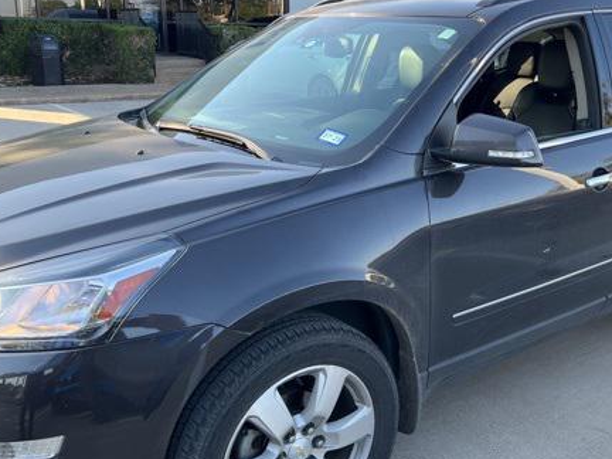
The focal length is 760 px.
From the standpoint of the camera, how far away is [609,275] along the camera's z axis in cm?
334

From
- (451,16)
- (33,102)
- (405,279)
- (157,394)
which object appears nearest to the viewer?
(157,394)

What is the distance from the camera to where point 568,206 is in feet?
9.86

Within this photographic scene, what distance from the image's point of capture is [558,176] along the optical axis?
2973mm

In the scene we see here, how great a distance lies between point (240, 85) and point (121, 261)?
60.5 inches

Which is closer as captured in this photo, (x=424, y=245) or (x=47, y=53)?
(x=424, y=245)

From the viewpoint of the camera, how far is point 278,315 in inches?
84.8

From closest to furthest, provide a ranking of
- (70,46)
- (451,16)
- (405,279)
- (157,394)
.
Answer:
(157,394) → (405,279) → (451,16) → (70,46)

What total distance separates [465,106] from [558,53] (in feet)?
2.18

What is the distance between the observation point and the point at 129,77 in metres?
15.9

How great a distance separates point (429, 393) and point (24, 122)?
9457 mm

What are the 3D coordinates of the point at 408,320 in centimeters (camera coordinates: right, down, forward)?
(35, 31, 253)

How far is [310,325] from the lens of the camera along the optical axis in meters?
2.26

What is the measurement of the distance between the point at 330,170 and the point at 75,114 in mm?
10077

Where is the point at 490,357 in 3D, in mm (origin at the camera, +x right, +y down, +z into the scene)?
(733, 509, 2957)

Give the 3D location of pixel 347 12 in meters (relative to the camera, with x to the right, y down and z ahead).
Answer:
(0.19, -0.98, 3.46)

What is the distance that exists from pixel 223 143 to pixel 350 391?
3.39 ft

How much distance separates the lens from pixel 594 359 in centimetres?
396

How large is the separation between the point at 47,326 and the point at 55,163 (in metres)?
1.00

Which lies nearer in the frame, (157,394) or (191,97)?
(157,394)

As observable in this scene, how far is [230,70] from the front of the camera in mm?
3562

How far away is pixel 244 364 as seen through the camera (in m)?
2.11

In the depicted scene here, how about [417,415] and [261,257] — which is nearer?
[261,257]
